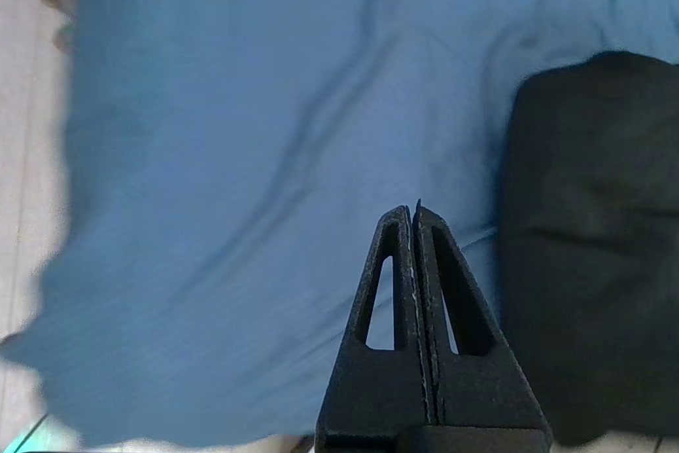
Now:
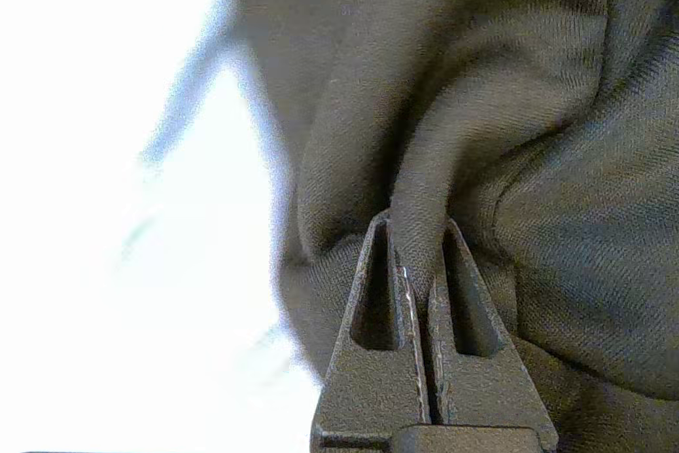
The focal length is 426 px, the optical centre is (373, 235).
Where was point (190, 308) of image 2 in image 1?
[311, 265]
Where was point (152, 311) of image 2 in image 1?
[284, 264]
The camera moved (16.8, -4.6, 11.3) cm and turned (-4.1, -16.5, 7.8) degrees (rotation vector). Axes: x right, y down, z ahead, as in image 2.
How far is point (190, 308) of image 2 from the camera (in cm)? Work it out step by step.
Same point in image 1: (311, 265)
Lens distortion: small
With the camera's turn undone = (311, 265) rotated by (4.1, 16.5, -7.8) degrees = (437, 234)
Disparity in x = 437 - 190 = 247 px
Pixels from centre = 437 - 373 = 64 px
Depth = (focal length * move right - pixels from centre * move ahead) / disparity = (426 * 16.8 - 64 * 11.3) / 247 = (7156.8 - 723.2) / 247 = 6433.6 / 247 = 26.0 cm
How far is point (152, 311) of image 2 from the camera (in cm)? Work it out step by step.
Same point in image 1: (284, 264)
Lens distortion: small
With the camera's turn undone = (284, 264) rotated by (4.1, 16.5, -7.8) degrees = (410, 236)
Disparity in x = 410 - 152 = 258 px
Pixels from centre = 410 - 373 = 37 px
Depth = (focal length * move right - pixels from centre * move ahead) / disparity = (426 * 16.8 - 37 * 11.3) / 258 = (7156.8 - 418.1) / 258 = 6738.7 / 258 = 26.1 cm
